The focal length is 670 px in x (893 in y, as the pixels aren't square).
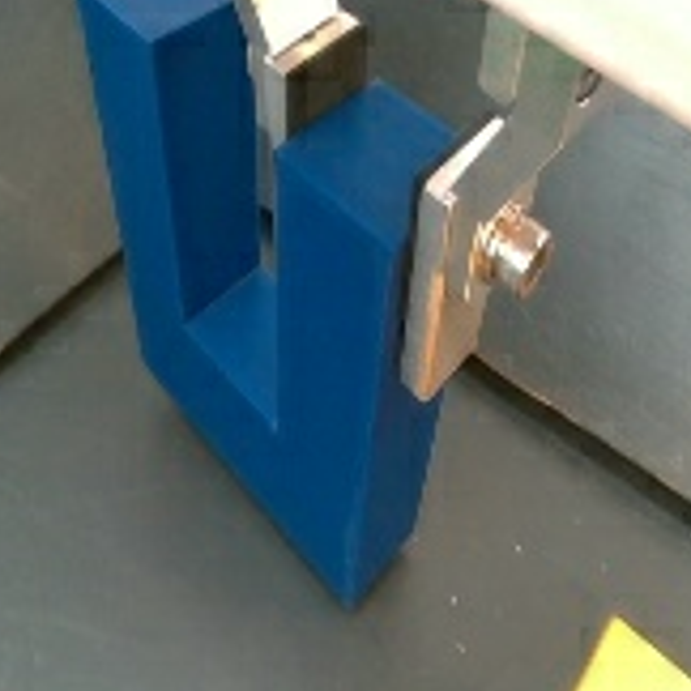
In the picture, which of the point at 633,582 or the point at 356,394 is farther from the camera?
the point at 633,582

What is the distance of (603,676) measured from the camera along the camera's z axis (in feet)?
0.48

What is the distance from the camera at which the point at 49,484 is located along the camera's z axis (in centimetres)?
21.7

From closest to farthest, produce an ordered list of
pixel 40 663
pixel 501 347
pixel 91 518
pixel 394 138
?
pixel 394 138, pixel 40 663, pixel 91 518, pixel 501 347

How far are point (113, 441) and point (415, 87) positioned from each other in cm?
14.9

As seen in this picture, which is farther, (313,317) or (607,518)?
(607,518)

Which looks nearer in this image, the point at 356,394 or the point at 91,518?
the point at 356,394

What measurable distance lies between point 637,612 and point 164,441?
15.7 centimetres

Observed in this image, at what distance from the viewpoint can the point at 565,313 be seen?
0.751 ft

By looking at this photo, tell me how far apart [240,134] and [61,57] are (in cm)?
11.8

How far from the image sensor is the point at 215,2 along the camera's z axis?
0.17m

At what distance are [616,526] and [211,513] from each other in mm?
131

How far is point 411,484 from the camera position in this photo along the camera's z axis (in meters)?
0.19

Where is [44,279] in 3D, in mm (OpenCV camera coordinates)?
(-115, -19, 254)

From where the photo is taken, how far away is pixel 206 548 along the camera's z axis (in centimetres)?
20.5

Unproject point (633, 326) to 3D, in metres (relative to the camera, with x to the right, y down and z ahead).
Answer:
(0.093, -0.004, 0.220)

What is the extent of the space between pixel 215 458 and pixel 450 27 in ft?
0.48

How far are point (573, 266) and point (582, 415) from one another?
38mm

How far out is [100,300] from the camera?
0.27m

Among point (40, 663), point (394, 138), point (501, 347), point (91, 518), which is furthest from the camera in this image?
point (501, 347)

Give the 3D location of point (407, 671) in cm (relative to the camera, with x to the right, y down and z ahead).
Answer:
(1.8, 6.9, 18.4)

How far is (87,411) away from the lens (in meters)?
0.23

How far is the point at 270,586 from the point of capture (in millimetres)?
198
